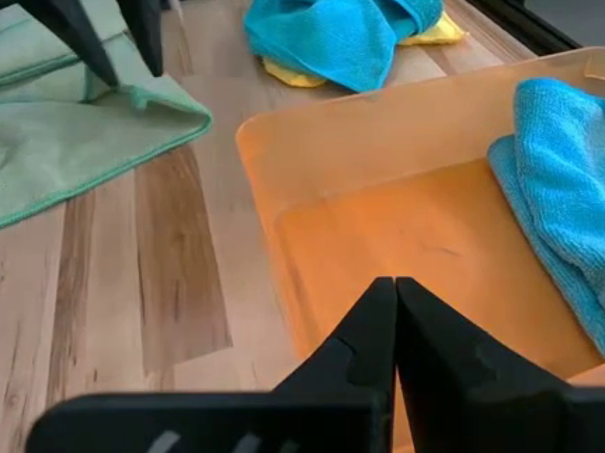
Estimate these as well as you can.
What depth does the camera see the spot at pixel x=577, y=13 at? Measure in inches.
Close to 90.5in.

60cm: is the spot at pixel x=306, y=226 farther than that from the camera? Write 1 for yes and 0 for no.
0

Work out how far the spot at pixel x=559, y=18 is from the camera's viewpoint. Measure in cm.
It's 226.8cm away.

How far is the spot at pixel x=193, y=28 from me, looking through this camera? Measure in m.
0.486m or so.

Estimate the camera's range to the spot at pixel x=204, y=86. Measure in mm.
Somewhere near 408mm.

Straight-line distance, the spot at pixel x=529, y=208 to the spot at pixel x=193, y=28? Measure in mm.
Roughly 391mm.

